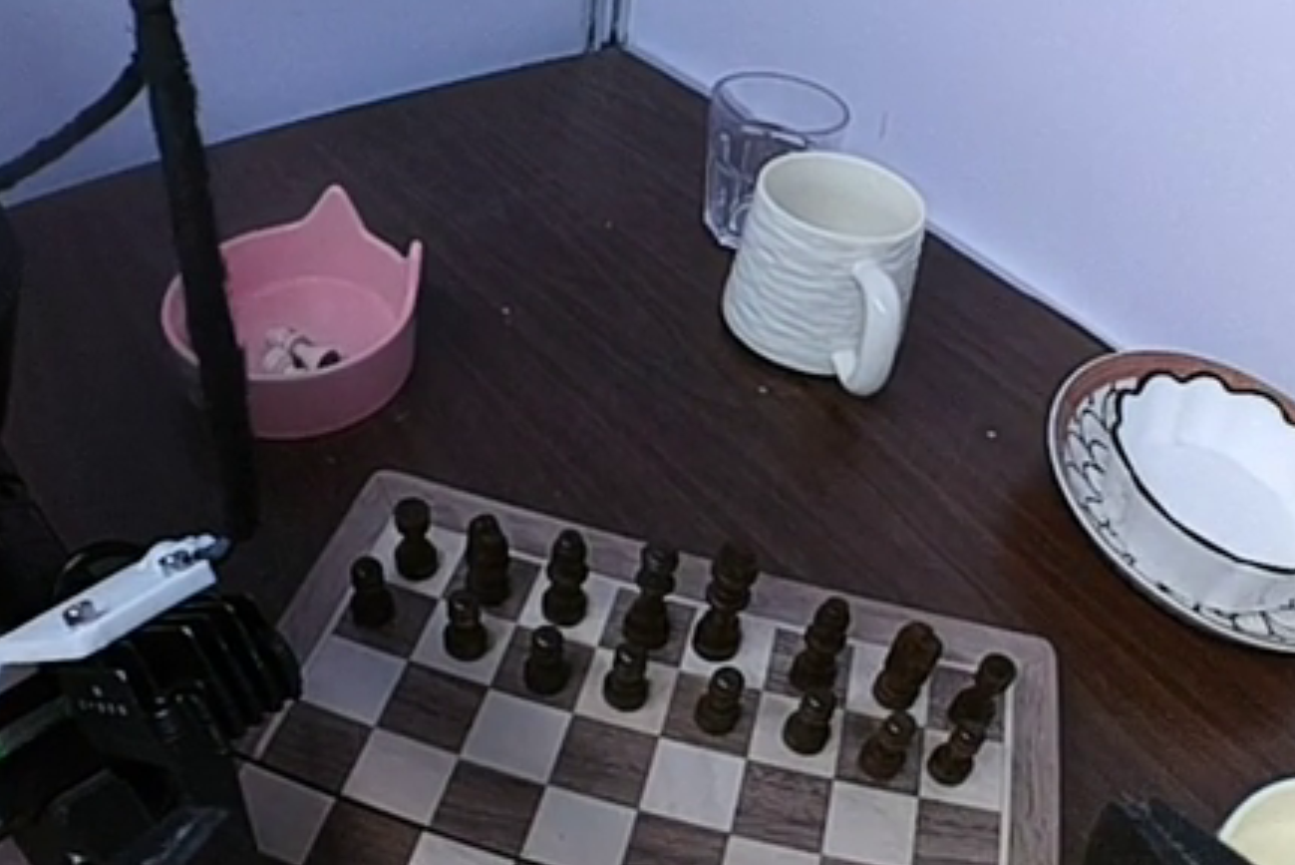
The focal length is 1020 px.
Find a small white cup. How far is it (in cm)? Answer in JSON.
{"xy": [814, 300], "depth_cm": 50.3}
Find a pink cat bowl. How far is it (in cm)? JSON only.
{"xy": [324, 297], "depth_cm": 52.2}
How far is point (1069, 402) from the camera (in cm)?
47.9
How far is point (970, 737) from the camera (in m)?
0.31
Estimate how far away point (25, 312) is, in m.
0.50
